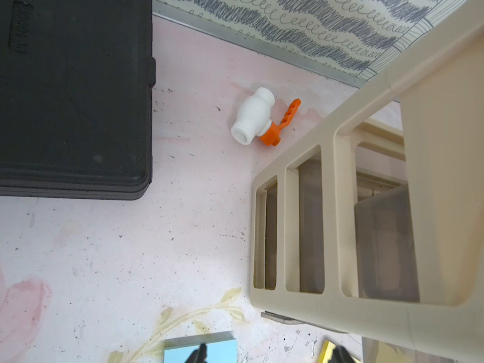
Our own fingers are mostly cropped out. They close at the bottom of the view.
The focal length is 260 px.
<question>Where's the white valve @ (252, 124) relative to you, gripper frame, all three ways?</question>
<answer>Left 0.021 metres; up 0.041 metres; forward 0.283 metres.</answer>
<question>What left-right and up-down translation of the end effector aligns it with the black case @ (32, 73), leaving depth alone?</question>
<answer>Left 0.186 metres; up 0.092 metres.</answer>
<question>How far ahead of your fingertips is the black case @ (32, 73), counting only the way the gripper faces?</question>
<answer>About 0.165 metres.</answer>
